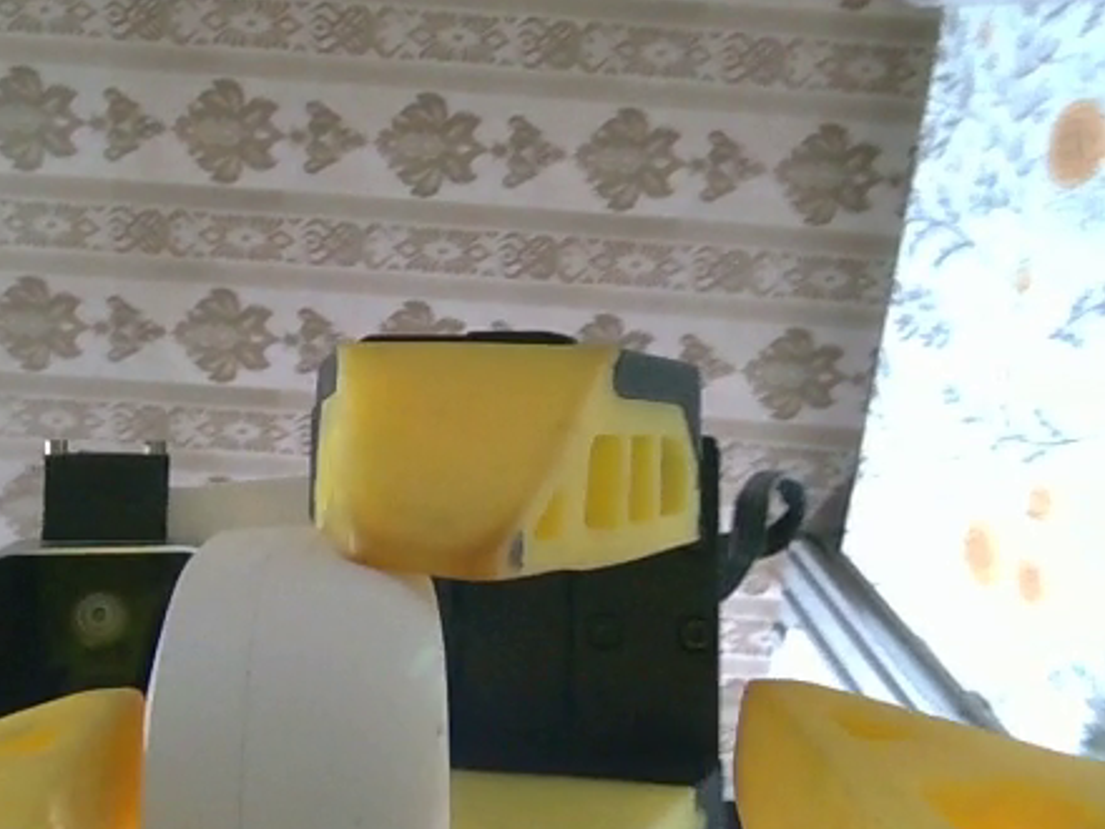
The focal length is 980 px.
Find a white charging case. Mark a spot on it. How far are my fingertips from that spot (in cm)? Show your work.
Where the fingertips would meet: at (446, 732), depth ≈ 9.3 cm
White charging case: at (295, 772), depth ≈ 7.8 cm
Ahead = object depth - fingertip depth = 7.8 - 9.3 = -1.5 cm
Right of the fingertips ≈ -1.2 cm
Down from the fingertips ≈ -0.3 cm
Total distance = √(ahead² + right² + down²) = √((-1.5)² + (-1.2)² + (-0.3)²) = 1.9 cm
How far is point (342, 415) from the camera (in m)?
0.108
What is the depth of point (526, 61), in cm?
64.8
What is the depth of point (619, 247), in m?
0.679
